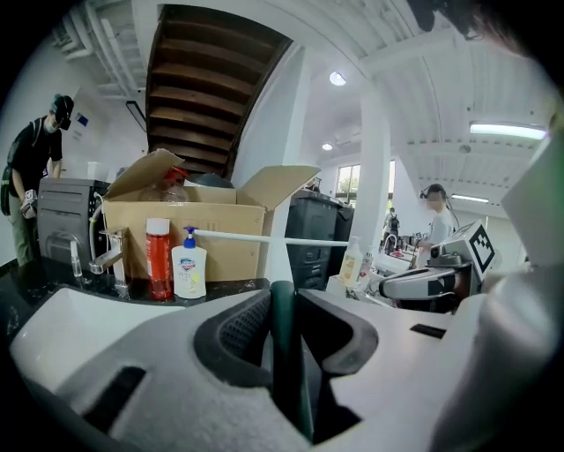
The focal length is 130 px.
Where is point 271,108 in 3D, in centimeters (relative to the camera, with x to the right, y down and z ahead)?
(-9.8, -108.5, 100.2)

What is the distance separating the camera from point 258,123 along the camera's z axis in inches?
50.47

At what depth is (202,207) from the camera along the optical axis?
1.084 feet

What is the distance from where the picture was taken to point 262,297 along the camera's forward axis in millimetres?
95

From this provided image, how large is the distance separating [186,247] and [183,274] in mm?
70

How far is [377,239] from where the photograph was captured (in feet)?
3.439

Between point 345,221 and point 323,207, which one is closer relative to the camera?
point 323,207

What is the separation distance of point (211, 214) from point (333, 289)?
2.431 feet

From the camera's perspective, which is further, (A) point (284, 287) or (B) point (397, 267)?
(B) point (397, 267)

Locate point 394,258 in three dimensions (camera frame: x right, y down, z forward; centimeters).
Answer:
(157.5, 47.3, 152.0)

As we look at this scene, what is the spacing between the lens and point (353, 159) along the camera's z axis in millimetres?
4428

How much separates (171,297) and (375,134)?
1802 mm

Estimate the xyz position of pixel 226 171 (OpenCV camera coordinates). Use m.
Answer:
(-0.964, -0.921, 2.125)

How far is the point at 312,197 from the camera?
96.2 cm

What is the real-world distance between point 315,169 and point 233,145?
1.740 meters

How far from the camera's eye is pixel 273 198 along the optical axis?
1.574 feet

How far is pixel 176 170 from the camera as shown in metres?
0.559

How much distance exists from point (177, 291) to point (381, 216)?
4.583 ft

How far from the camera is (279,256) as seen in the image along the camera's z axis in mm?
136

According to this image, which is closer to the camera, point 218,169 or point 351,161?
point 218,169

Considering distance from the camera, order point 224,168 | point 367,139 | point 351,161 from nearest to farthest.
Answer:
1. point 367,139
2. point 224,168
3. point 351,161

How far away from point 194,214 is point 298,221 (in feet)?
2.524

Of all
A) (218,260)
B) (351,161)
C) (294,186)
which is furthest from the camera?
(351,161)
